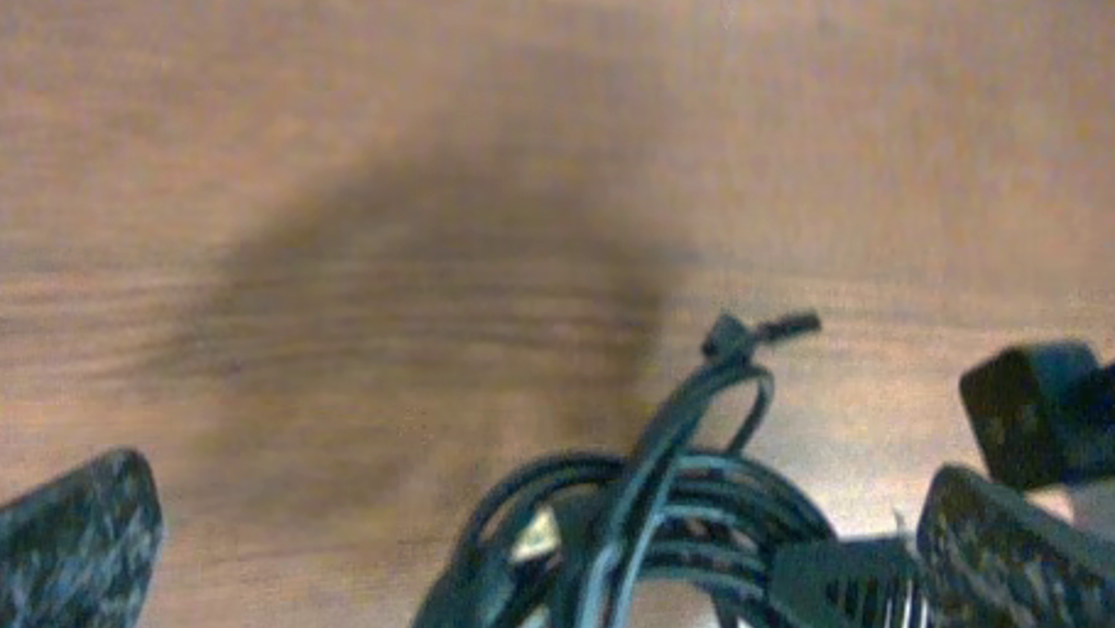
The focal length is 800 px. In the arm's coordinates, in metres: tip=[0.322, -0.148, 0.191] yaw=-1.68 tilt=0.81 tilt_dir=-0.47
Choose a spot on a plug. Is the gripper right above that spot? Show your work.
Plug: at (1052, 447)
Going straight down, the gripper lands at: (344, 471)
Error right in the picture ≈ 0.176 m
Error up in the picture ≈ 0.009 m
Picture right, in the arm's axes = (cos(yaw), sin(yaw)) = (cos(-1.68), sin(-1.68)) = (-0.109, -0.994)
Picture up, in the arm's axes = (-sin(yaw), cos(yaw)) = (0.994, -0.109)
Move = error right · picture right + error up · picture up = 0.176 · (-0.109, -0.994) + 0.009 · (0.994, -0.109) = (-0.010, -0.176) m
New position = tip + move = (0.322, -0.148) + (-0.010, -0.176) = (0.312, -0.324) m
Length of the move = √((-0.010)² + (-0.176)²) = 0.176 m
Lined up (within 0.02 m)? 0.176 ≥ 0.02, so no
